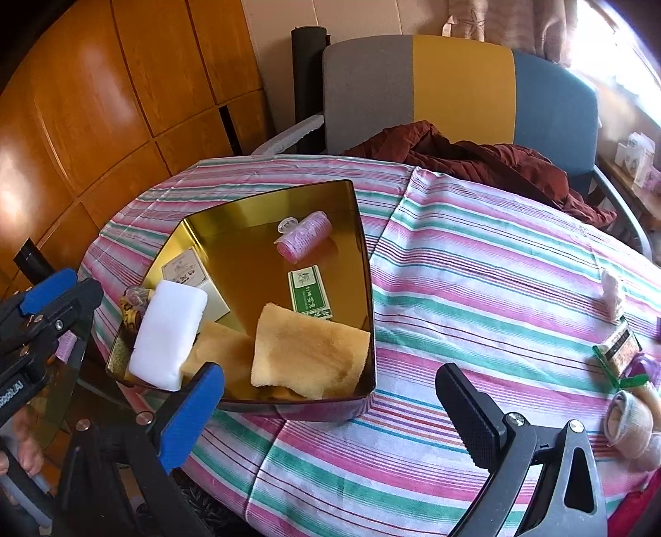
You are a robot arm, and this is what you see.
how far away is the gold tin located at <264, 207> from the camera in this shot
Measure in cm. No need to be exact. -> 35 centimeters.
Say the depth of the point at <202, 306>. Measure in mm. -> 206 millimeters.
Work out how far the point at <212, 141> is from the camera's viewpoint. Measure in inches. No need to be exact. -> 37 inches.
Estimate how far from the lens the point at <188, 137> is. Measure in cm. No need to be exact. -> 83 centimeters.
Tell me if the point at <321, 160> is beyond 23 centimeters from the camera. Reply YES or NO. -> YES.
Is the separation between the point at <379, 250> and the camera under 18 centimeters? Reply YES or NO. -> NO.
